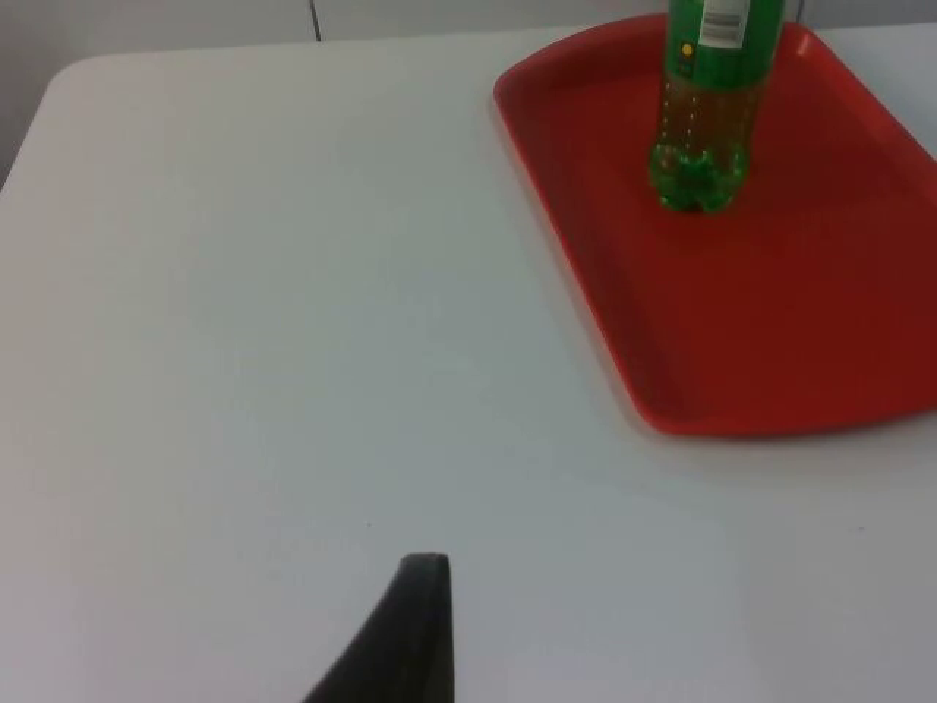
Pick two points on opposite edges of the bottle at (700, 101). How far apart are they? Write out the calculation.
Physical span: about 5.5 cm
Opposite edges: (662, 97), (757, 108)
Span in pixels = sqrt((757 - 662)^2 + (108 - 97)^2) = 96 px
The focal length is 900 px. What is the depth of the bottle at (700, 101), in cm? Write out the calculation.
Depth = focal length * physical span / span in pixels = 900 * 5.5 / 96 = 51.6 cm
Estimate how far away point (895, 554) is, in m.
0.426
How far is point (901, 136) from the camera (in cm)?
61.9
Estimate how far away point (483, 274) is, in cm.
55.8
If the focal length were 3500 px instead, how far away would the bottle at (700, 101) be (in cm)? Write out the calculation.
Depth = focal length * physical span / span in pixels = 3500 * 5.5 / 96 = 200.5 cm
